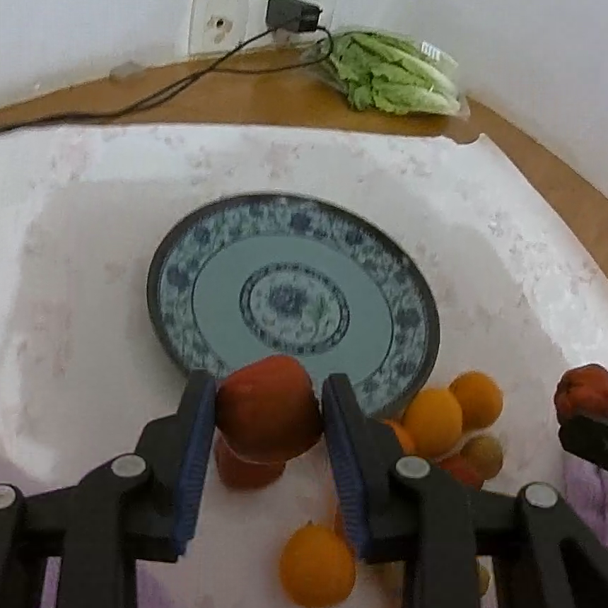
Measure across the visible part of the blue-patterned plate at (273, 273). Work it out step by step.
Physical size: about 17.8 cm
Edge pixels: (153, 261), (438, 329)
Size in the image = sqrt((438 - 153)^2 + (329 - 261)^2) = 293 px
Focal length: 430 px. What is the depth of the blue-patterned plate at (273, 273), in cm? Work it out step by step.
Distance = focal length * physical size / size in the image = 430 * 17.8 / 293 = 26.1 cm
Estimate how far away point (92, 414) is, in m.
0.195
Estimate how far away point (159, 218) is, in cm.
29.9
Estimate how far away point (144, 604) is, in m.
0.128
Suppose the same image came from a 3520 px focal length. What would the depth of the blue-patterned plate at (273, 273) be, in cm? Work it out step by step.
Distance = focal length * physical size / size in the image = 3520 * 17.8 / 293 = 213.8 cm
